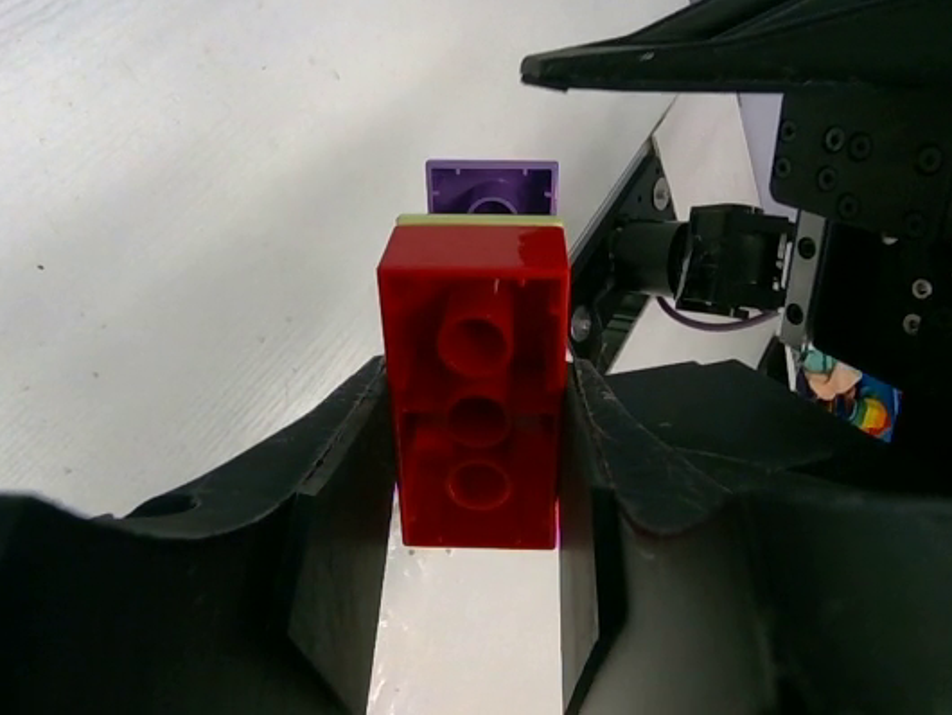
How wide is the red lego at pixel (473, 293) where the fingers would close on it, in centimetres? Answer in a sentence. A gripper closing on the red lego at pixel (473, 293) needs an opening of about 3.1 cm.
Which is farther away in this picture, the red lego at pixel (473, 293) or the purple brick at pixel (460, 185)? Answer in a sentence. Between the red lego at pixel (473, 293) and the purple brick at pixel (460, 185), the one lying at greater depth is the purple brick.
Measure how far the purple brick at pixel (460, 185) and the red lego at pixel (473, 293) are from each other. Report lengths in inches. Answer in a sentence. Measured point to point, the purple brick at pixel (460, 185) and the red lego at pixel (473, 293) are 2.3 in apart.
